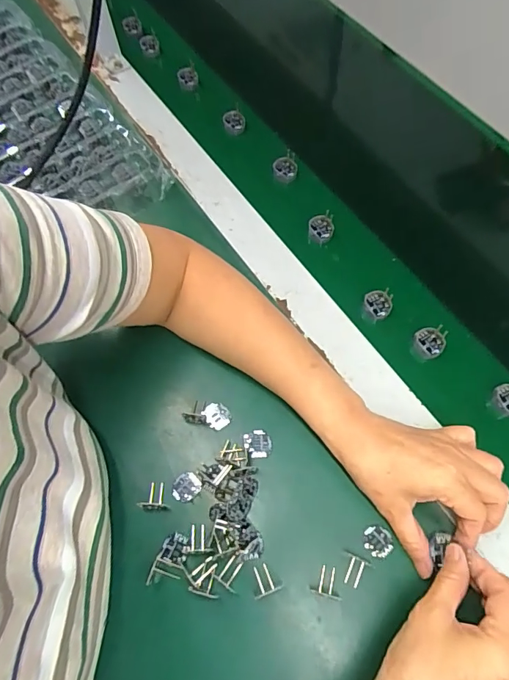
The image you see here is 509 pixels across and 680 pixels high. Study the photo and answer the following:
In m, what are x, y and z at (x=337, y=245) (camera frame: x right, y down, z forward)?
(0.093, -0.105, 0.498)

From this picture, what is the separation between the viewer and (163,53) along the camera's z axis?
25.62 inches

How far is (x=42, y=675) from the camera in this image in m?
0.271

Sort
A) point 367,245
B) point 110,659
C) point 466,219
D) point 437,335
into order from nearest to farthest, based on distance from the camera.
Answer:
point 110,659
point 437,335
point 367,245
point 466,219

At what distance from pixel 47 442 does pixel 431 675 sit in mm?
286

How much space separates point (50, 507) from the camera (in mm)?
303

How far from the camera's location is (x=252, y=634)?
0.336 metres

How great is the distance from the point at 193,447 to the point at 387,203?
1.112m

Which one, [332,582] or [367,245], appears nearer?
[332,582]

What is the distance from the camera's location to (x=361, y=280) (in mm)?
467

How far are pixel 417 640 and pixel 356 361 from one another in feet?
0.731

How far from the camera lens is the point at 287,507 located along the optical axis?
1.235 feet

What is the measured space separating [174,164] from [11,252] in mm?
315

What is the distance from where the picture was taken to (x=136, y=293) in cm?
35.2

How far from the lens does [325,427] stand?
35.6 cm

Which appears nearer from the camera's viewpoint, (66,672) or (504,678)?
(504,678)

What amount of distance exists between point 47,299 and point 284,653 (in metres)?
0.304

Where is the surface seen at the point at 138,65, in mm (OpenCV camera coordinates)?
(-169, -399, 659)

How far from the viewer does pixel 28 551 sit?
11.04 inches

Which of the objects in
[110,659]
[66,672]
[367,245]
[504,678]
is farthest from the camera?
[367,245]

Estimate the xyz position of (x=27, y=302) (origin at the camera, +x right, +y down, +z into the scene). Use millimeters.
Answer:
(-145, -24, 289)

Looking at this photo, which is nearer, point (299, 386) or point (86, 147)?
point (299, 386)

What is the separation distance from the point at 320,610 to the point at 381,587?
1.97 inches
